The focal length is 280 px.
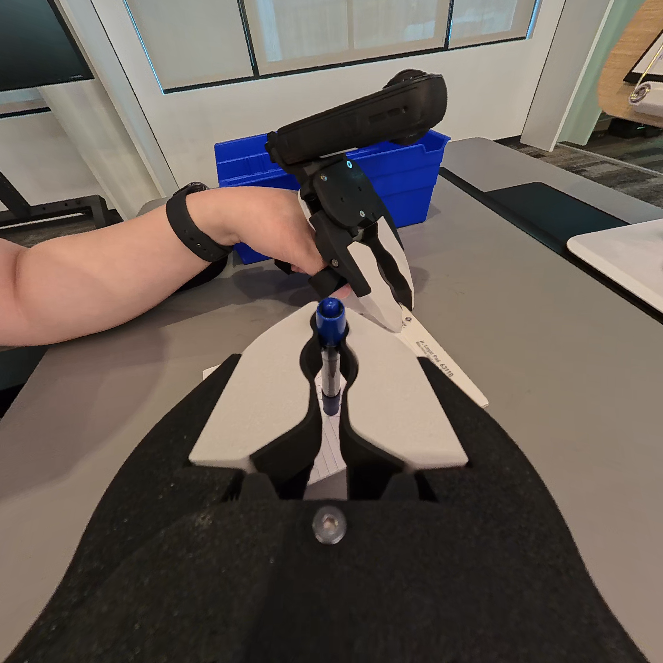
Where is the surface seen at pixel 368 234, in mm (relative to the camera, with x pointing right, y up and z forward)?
(33, 86, 249)

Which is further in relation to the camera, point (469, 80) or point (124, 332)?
point (469, 80)

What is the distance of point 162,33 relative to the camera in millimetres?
1882

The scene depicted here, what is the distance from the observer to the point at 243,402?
7.6 centimetres

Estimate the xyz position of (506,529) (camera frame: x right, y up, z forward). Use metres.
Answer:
(0.033, -0.037, 0.052)

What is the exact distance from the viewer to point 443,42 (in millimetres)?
2244

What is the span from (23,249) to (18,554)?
25.7 cm

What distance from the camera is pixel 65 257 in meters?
0.251

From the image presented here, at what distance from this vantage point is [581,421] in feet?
0.623

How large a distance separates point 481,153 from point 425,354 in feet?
1.803

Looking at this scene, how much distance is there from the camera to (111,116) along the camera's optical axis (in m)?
1.897

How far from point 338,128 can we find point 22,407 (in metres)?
0.349

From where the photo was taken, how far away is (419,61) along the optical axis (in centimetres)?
224.6

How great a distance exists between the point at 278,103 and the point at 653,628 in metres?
2.921

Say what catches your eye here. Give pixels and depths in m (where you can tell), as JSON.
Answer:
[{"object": "blue bin", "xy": [412, 179], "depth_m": 0.344}, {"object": "notepad", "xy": [448, 373]}, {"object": "blue pen", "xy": [330, 380], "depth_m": 0.135}, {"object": "white board", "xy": [617, 258], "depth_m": 0.294}]

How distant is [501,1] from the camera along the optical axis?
215.3cm

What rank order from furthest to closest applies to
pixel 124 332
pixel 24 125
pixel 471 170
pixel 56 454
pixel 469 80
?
pixel 469 80, pixel 24 125, pixel 471 170, pixel 124 332, pixel 56 454

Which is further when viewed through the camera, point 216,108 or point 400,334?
point 216,108
